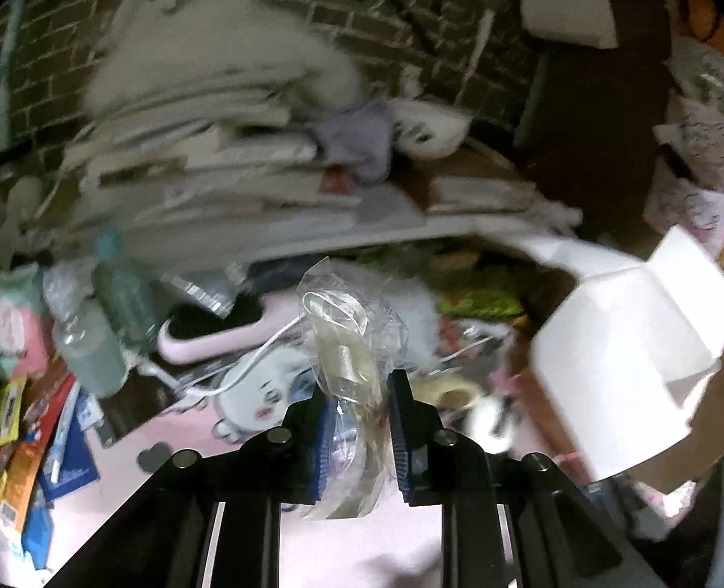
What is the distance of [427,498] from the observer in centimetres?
6.8

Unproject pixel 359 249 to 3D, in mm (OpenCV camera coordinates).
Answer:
(-3, -56, 385)

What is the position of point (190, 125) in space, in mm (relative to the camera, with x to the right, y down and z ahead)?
(-151, -151, 213)

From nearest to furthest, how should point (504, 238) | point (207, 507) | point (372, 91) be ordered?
point (207, 507) < point (504, 238) < point (372, 91)

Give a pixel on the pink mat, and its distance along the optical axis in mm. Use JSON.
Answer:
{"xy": [357, 549], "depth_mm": 144}

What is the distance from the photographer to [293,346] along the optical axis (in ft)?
0.88

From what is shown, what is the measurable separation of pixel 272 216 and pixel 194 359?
13.8 centimetres

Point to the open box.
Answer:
[629, 353]

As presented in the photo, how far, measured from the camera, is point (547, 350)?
0.667ft

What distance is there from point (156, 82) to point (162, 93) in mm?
24

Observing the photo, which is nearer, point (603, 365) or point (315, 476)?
point (315, 476)

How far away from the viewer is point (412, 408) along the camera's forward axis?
0.317 ft

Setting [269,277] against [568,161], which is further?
[568,161]

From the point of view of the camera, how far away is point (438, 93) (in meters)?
0.55

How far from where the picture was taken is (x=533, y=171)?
64.6 cm

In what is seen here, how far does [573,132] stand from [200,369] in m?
0.81

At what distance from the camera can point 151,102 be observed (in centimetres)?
20.8

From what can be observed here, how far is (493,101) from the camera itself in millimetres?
601

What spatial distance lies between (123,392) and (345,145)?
31.0 cm
